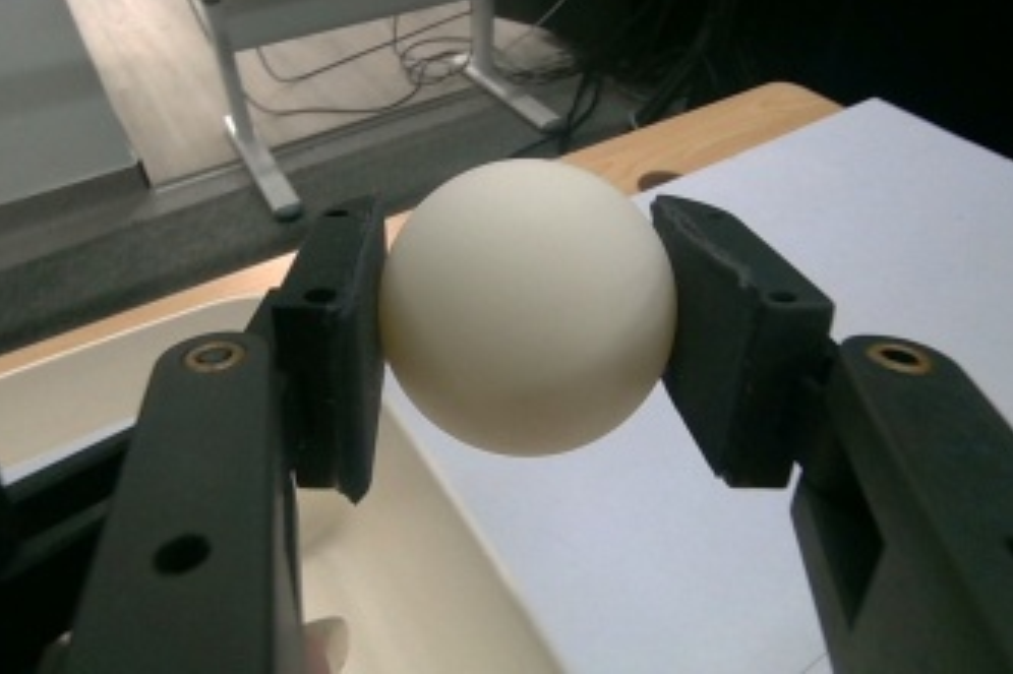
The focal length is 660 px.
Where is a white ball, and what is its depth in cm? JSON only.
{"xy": [526, 306], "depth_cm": 9.6}
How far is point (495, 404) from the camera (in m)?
0.10
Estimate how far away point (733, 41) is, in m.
1.59
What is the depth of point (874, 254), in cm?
47.1
